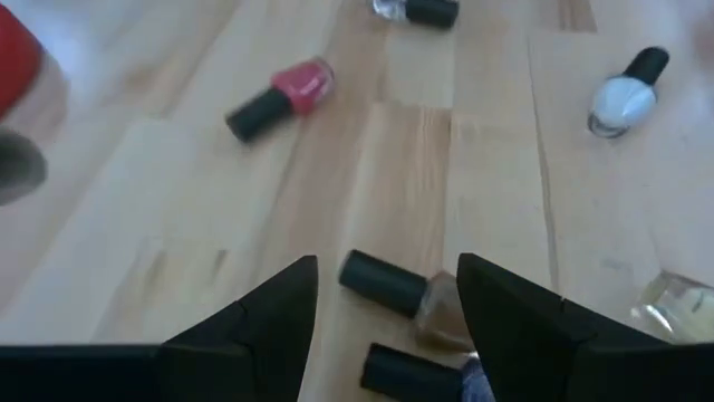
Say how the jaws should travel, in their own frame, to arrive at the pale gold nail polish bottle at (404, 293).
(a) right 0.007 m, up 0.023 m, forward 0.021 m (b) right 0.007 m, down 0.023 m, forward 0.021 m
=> b
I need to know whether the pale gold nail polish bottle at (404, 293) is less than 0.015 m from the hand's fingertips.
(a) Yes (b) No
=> b
